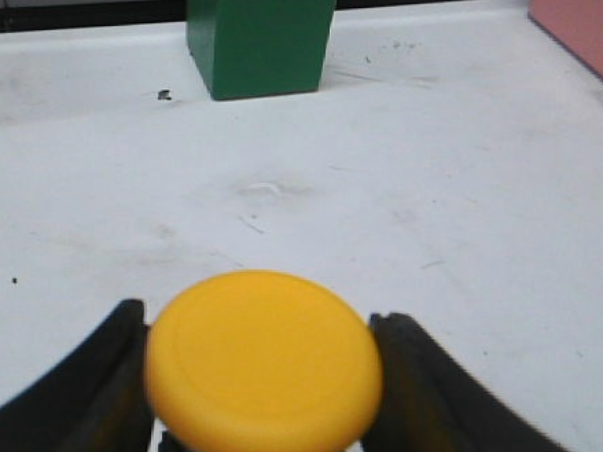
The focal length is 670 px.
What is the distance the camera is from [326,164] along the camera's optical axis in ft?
0.857

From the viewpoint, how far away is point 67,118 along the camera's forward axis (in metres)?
0.258

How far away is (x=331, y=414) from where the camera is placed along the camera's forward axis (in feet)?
0.309

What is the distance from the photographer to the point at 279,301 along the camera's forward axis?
10.9cm

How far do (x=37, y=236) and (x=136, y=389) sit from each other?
12.8 cm

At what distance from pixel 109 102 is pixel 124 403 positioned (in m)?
0.197

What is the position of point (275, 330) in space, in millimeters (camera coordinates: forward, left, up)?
(104, 4, -16)

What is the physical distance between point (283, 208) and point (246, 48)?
0.072 m

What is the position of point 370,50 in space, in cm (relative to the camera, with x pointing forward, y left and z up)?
(32.7, -3.3, 8.6)

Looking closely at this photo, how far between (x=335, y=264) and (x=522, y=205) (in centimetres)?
8.3

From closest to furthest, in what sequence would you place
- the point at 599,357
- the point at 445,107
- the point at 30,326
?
the point at 30,326, the point at 599,357, the point at 445,107

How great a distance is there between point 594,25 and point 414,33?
83mm

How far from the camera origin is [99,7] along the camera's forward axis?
309 mm

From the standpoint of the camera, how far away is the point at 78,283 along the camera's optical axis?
0.202 metres

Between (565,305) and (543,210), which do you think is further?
(543,210)

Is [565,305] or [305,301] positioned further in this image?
[565,305]

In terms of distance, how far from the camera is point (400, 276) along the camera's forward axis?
223mm

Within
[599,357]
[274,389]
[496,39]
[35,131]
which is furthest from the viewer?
[496,39]

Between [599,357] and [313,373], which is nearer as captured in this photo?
[313,373]

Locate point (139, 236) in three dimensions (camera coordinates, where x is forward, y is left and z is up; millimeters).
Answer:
(220, 53, -4)

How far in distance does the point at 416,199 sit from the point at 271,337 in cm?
16.0

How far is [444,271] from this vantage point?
22.8 centimetres

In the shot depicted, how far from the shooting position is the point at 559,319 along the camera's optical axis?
0.722 ft
